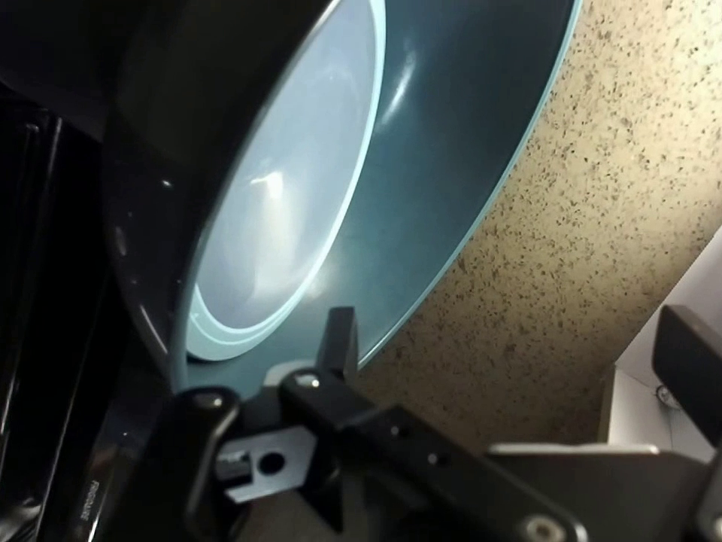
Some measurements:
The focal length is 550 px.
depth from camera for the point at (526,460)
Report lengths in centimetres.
Approx. 9.2 centimetres
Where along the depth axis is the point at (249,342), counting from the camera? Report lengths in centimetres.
Approx. 31.9 centimetres
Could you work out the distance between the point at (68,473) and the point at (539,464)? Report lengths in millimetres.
Approx. 703 millimetres
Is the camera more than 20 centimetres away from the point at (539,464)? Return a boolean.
False
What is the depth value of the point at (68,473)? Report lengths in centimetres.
Approx. 65.9 centimetres
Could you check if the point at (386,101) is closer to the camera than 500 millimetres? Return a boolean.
True
